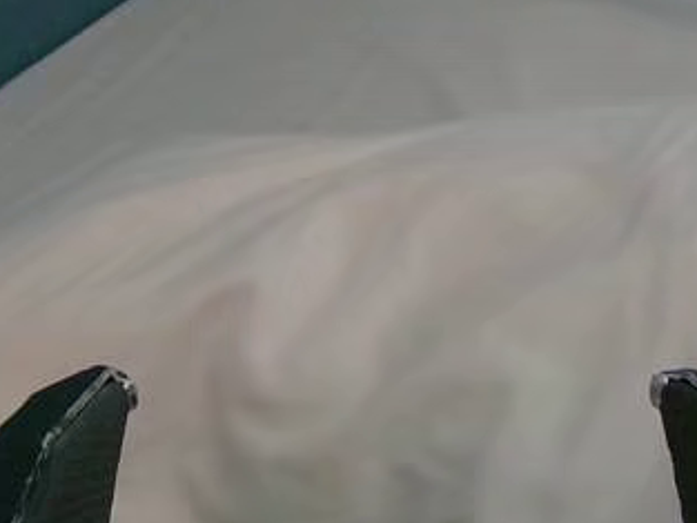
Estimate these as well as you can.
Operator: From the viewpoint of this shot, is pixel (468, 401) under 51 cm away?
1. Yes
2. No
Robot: 1. Yes
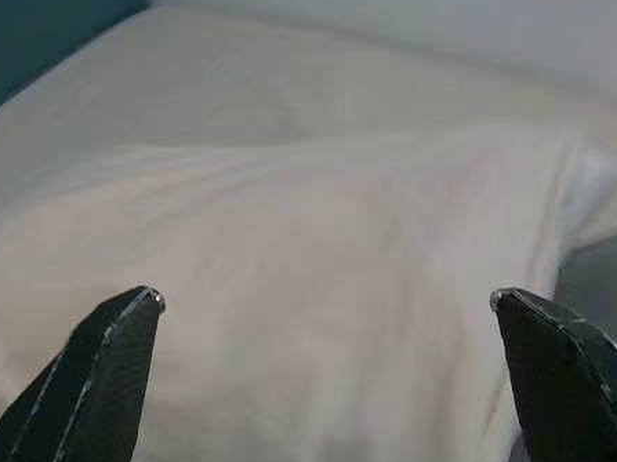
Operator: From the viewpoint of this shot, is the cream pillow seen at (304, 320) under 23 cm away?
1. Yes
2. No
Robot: 2. No
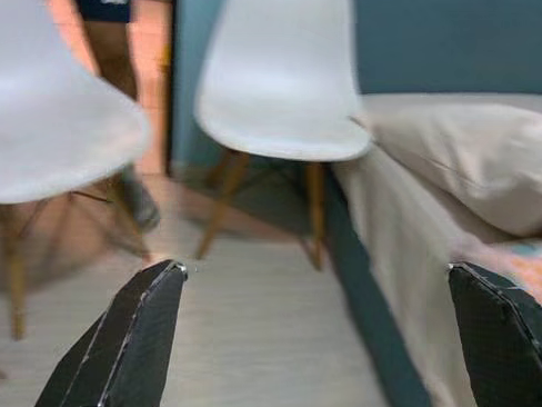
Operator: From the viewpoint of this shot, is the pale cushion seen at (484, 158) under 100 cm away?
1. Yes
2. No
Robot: 1. Yes
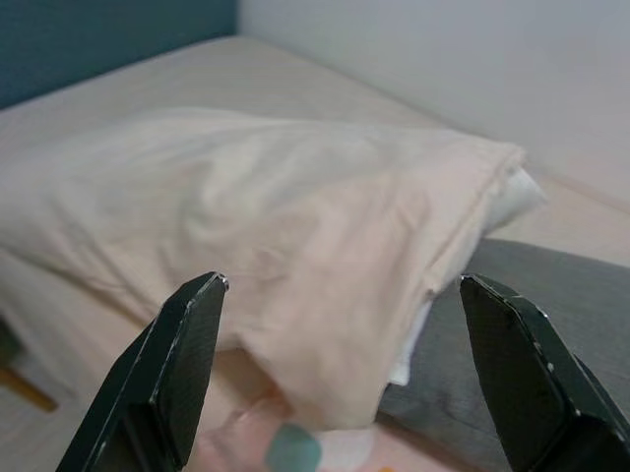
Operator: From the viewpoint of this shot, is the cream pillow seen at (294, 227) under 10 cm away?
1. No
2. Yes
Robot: 1. No
